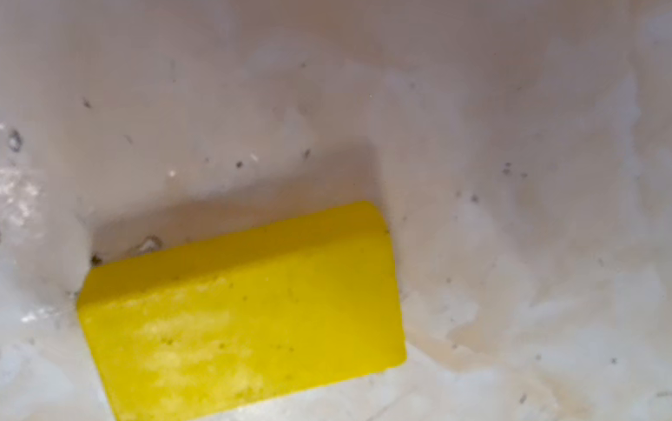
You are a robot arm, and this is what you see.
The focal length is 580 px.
### Give me the depth of the spot at column 324, row 20. In centimeters, please. A rough figure will do.
approx. 11 cm

### Depth order question: does the spot at column 198, row 390 come after the spot at column 559, row 355 going away from the camera? True or false?
false

### Camera distance of the spot at column 78, row 177? In centimeters, please. A rough figure will do.
approx. 11 cm

### Along the viewing direction, how far away is the spot at column 37, row 317? In centimeters, please. A rough figure will do.
approx. 12 cm

### In this picture, how far from the camera is the spot at column 377, row 96? In centimeters, please. A rough figure will do.
approx. 12 cm

### Give the 3D distance separating the spot at column 559, row 355 and the spot at column 78, row 177. In centimeters, please. A rough figure will do.
approx. 12 cm

### How far off is the spot at column 232, row 7 from whoever took this picture? In centimeters, please. A rough figure will do.
approx. 10 cm

